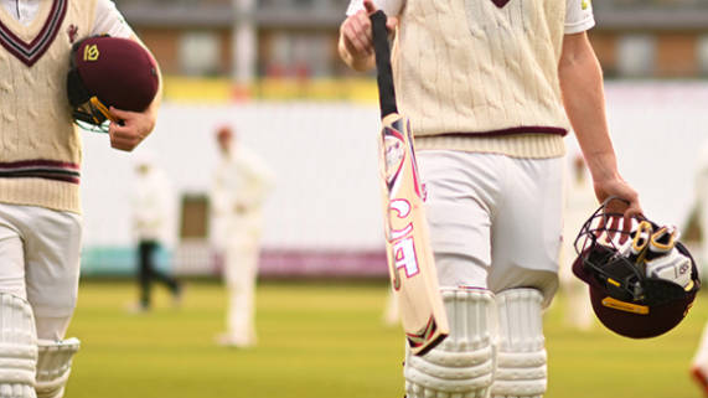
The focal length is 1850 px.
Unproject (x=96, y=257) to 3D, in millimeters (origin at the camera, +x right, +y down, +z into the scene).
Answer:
(-6711, 1517, 47949)

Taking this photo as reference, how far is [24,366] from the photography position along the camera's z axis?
23.4ft

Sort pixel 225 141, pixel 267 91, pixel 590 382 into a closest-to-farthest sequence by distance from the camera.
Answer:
pixel 590 382 < pixel 225 141 < pixel 267 91

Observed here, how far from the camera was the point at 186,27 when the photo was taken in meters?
70.9

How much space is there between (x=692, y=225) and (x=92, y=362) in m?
37.7

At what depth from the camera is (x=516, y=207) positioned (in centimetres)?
649

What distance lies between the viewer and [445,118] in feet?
21.3

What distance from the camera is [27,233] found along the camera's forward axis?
24.1 feet

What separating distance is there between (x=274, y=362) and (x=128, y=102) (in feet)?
39.2

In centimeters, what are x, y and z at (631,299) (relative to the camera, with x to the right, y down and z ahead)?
(99, 36, 660)

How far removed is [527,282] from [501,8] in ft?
3.21

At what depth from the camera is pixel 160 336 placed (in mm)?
23347

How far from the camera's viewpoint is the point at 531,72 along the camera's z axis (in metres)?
6.58

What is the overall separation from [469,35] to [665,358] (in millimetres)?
15368

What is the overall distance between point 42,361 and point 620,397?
8965 millimetres

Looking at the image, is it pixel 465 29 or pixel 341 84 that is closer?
pixel 465 29

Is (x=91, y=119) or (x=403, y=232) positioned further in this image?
(x=91, y=119)

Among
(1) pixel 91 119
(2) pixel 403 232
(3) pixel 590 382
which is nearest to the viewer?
(2) pixel 403 232

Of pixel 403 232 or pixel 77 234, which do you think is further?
pixel 77 234

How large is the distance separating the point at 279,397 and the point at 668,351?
9.17 m

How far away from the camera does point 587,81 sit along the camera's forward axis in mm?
6829

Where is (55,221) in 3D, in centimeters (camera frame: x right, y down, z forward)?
(-120, 9, 739)

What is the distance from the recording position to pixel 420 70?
656cm
